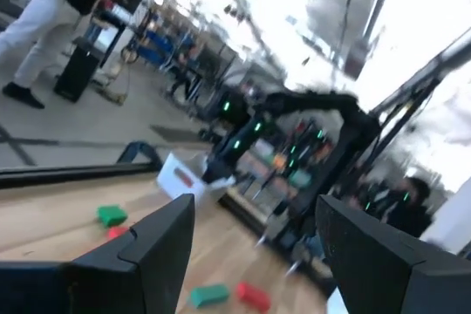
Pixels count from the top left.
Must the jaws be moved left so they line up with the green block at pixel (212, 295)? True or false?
True.
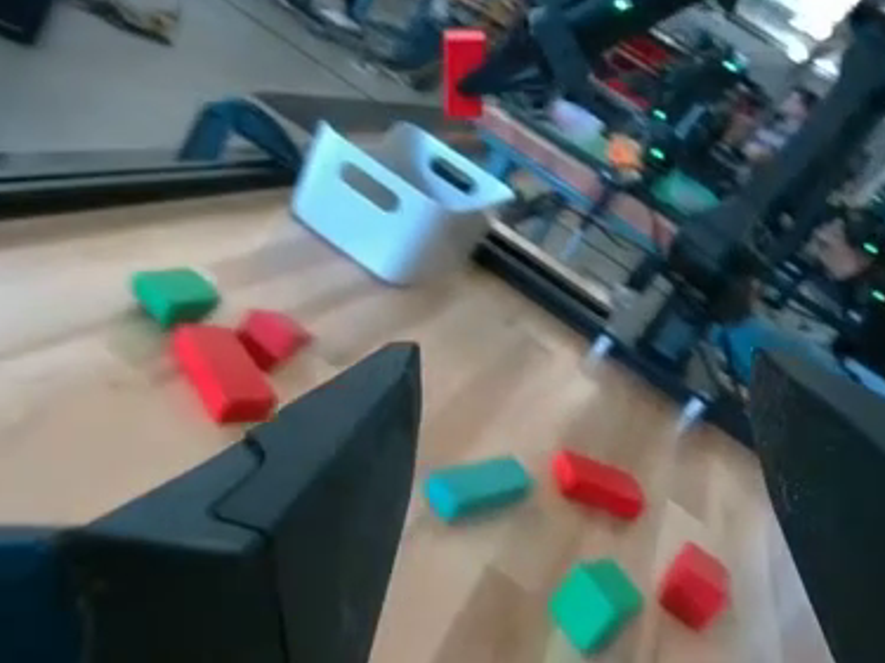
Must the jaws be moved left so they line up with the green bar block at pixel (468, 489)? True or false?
True.
